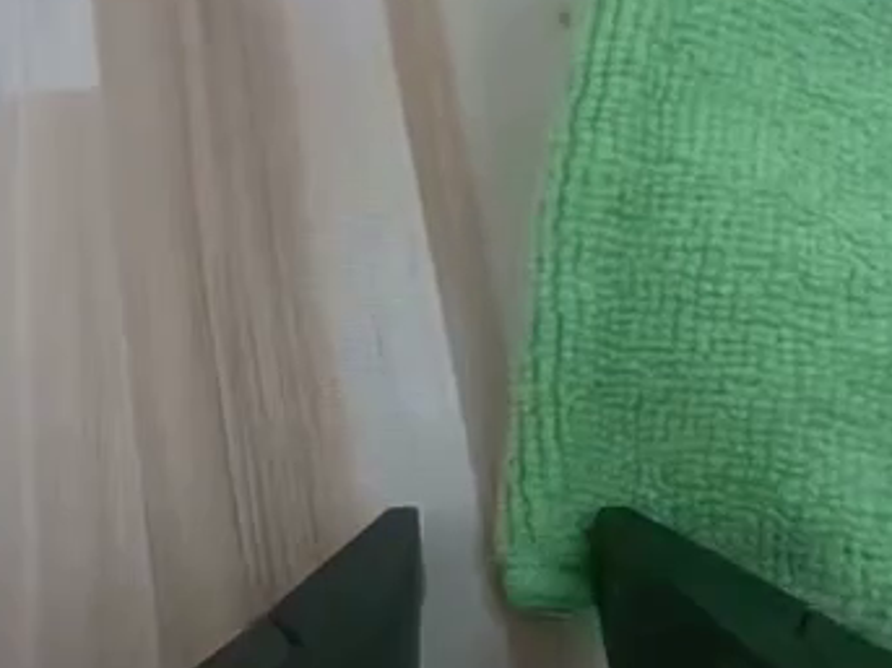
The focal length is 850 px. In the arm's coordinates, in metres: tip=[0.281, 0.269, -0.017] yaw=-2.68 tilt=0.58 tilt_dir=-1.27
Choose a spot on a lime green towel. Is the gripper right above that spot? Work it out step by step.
Lime green towel: pixel (869, 310)
Spot straight below the gripper: (512, 535)
Gap right in the image ≈ 0.042 m
Gap up in the image ≈ 0.027 m
Image right, in the arm's axes = (cos(yaw), sin(yaw)) = (cos(-2.68), sin(-2.68)) = (-0.895, -0.445)
Image up, in the arm's axes = (-sin(yaw), cos(yaw)) = (0.445, -0.895)
Move = gap right × image right + gap up × image up = 0.042 × (-0.895, -0.445) + 0.027 × (0.445, -0.895) = (-0.026, -0.043) m
New position = tip + move = (0.281, 0.269) + (-0.026, -0.043) = (0.255, 0.226) m
Distance to move = √((-0.026)² + (-0.043)²) = 0.050 m
Lined up (within 0.02 m)? 0.050 ≥ 0.02, so no
